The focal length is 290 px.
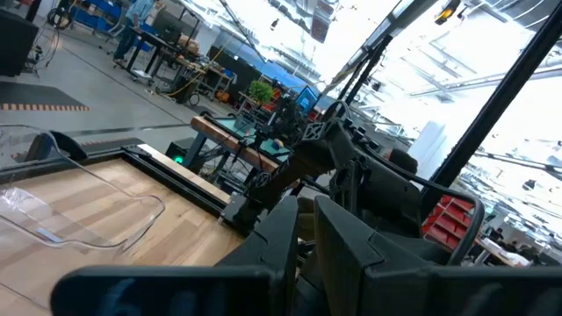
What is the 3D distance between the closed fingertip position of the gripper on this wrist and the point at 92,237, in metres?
0.481

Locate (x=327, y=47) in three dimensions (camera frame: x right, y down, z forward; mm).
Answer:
(767, -1946, 4909)

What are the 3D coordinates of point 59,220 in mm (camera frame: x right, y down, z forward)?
(-356, 97, 449)

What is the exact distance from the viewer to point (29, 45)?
9.236 ft

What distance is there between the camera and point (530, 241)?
437.9 centimetres

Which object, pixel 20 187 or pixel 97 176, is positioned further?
pixel 97 176

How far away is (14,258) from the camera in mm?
357

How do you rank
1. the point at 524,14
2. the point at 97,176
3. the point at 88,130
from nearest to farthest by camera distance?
the point at 97,176 → the point at 524,14 → the point at 88,130

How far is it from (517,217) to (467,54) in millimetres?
2841

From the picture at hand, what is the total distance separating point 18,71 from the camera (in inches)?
112.69

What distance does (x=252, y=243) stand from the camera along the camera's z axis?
0.067 m

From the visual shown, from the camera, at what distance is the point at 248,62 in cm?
532.6

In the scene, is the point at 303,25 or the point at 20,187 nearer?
the point at 20,187

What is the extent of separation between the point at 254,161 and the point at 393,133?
3979 millimetres

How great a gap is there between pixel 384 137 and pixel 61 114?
4.633 m

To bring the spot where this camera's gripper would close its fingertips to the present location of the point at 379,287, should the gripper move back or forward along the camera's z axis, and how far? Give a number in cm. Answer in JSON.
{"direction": "back", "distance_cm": 5.6}

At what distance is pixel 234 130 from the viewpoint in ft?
6.741

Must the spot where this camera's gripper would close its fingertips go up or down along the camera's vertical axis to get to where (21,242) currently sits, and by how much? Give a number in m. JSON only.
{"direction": "down", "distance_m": 0.092}

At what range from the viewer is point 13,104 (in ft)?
7.927

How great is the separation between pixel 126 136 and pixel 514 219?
5.794m

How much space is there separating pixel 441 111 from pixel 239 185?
3.825 metres

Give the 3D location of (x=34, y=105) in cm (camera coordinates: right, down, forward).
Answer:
(-228.7, -50.3, 259.5)

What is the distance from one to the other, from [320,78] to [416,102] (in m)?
1.710

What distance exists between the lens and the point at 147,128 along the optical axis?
361.4 cm

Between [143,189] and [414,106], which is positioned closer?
[143,189]

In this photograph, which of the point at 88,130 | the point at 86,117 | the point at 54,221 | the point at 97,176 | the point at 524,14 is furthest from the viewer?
the point at 86,117

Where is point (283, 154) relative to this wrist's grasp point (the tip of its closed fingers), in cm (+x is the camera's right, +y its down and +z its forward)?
(-0.7, -5.5, 183.4)
